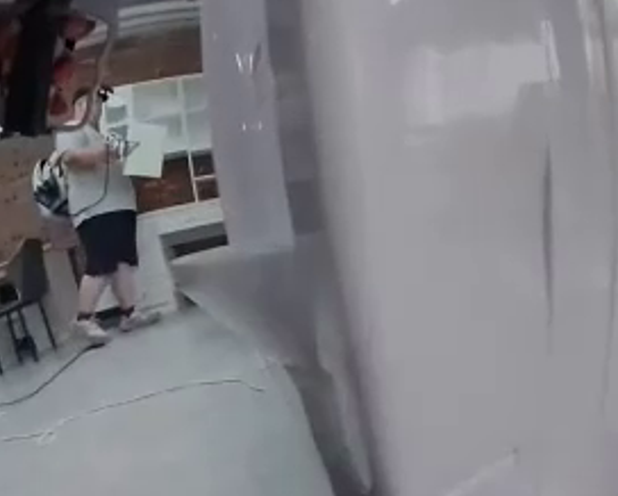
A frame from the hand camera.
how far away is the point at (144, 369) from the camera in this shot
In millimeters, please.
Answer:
About 1556 millimeters.
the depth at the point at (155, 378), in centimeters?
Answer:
About 140.2 centimeters.
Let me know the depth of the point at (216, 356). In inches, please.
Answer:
About 58.8 inches.
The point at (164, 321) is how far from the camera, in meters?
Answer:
About 2.448 meters.
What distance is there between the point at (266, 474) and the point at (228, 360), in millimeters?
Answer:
About 790 millimeters.
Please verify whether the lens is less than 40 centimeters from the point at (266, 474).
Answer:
No.
